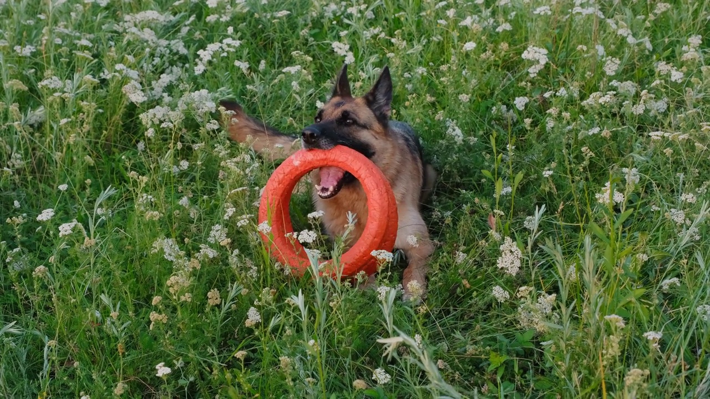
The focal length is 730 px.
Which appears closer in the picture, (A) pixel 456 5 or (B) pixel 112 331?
(B) pixel 112 331

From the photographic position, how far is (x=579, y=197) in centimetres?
473

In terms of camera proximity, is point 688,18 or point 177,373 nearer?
point 177,373

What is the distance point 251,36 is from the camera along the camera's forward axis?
704 centimetres

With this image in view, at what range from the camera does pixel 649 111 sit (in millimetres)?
5426

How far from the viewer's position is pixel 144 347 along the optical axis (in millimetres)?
3523

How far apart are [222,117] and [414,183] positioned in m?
1.44

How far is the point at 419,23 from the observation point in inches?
272

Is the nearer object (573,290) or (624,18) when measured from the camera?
(573,290)

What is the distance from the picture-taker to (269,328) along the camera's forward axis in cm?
326

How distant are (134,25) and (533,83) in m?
3.53

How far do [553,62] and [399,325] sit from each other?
352 cm

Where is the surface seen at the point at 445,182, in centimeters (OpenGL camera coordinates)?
(67, 13, -541)

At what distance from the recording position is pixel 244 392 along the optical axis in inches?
128

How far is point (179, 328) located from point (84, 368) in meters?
0.47

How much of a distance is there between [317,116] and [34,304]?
233 cm

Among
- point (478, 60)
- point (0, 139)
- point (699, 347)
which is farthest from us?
point (478, 60)

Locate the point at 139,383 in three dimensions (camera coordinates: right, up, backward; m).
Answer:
(-1.03, -0.88, -3.48)

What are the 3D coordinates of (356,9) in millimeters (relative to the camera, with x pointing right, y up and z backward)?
(18, 1737, -6641)

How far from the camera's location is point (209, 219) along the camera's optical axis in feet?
15.3

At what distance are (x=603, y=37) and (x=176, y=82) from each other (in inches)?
143

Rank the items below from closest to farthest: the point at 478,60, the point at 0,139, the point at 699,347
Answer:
1. the point at 699,347
2. the point at 0,139
3. the point at 478,60

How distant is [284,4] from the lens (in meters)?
7.09
